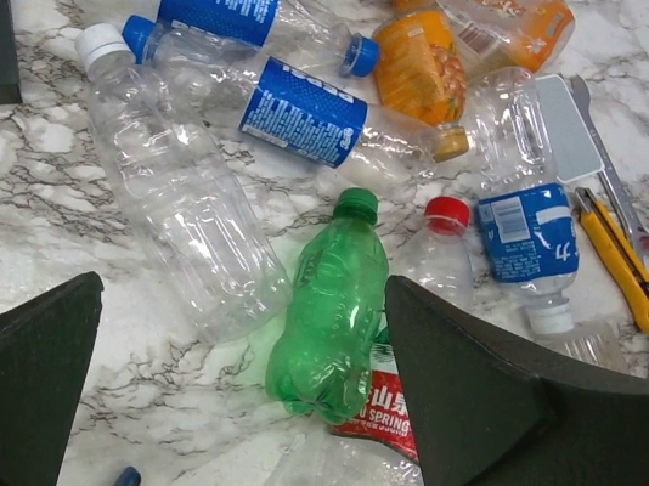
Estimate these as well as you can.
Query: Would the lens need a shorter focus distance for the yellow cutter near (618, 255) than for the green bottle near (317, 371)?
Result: no
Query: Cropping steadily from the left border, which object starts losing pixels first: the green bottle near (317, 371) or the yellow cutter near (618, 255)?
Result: the green bottle
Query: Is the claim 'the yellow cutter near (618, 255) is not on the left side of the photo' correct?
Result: yes
